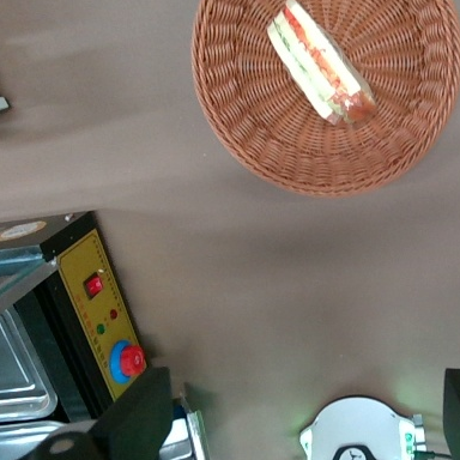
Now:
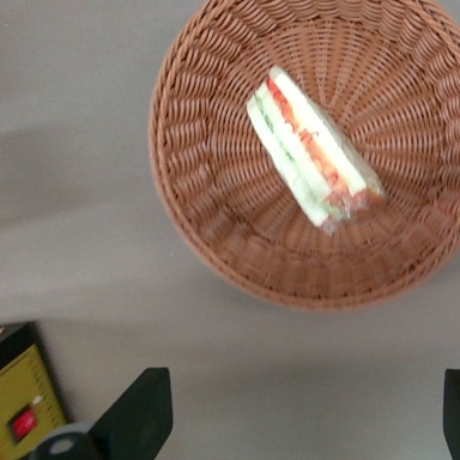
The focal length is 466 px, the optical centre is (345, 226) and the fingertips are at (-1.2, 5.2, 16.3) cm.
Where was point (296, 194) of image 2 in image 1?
[308, 97]
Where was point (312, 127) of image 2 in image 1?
[320, 45]
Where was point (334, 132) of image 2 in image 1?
[337, 49]
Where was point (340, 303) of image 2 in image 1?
[339, 189]
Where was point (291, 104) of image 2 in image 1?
[304, 28]
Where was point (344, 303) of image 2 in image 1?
[342, 189]
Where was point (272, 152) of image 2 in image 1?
[289, 66]
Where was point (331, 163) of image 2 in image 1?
[334, 72]
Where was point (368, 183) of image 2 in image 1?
[362, 88]
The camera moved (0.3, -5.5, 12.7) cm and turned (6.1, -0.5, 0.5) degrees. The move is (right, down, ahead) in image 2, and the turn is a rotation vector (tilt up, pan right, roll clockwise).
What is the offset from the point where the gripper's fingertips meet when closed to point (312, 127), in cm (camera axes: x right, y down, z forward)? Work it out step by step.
Match in image 1: (320, 45)
Lens distortion: small
Corrected for the turn = (320, 45) rotated by (-6.1, 0.5, -0.5) degrees = (324, 100)
Disparity in y = 100 - 127 = -27 px
Pixels from centre = 100 - 226 = -126 px
Depth = (focal length · move down - pixels from centre · move ahead) / disparity = (466 · (-5.5) - (-126) · 12.7) / (-27) = (-2563 - (-1600.2)) / (-27) = -962.8 / (-27) = 35.7 cm
Right of the camera = (x - centre x) · depth / focal length = (312 - 345) · 35.7 / 466 = -2.5 cm
Down from the camera = (y - centre y) · depth / focal length = (127 - 226) · 35.7 / 466 = -7.6 cm
From the fingertips = (right, down, depth) - fingertips = (-2.5, -7.6, 35.7) - (-1.2, 5.2, 16.3) = (-1.3, -12.8, 19.4) cm
If I closed now, would that point be between the fingertips? no
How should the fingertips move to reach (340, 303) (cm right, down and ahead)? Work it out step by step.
Match in image 1: (339, 189)
Lens distortion: small
Corrected for the turn = (339, 189) rotated by (-6.1, 0.5, -0.5) degrees = (343, 239)
Disparity in y = 239 - 303 = -64 px
Pixels from centre = 239 - 226 = 13 px
Depth = (focal length · move down - pixels from centre · move ahead) / disparity = (466 · (-5.5) - 13 · 12.7) / (-64) = (-2563 - 165.1) / (-64) = -2728.1 / (-64) = 42.6 cm
Right of the camera = (x - centre x) · depth / focal length = (340 - 345) · 42.6 / 466 = -0.5 cm
Down from the camera = (y - centre y) · depth / focal length = (303 - 226) · 42.6 / 466 = 7.0 cm
From the fingertips = (right, down, depth) - fingertips = (-0.5, 7.0, 42.6) - (-1.2, 5.2, 16.3) = (0.7, 1.8, 26.3) cm
If I closed now, would that point be between the fingertips? no
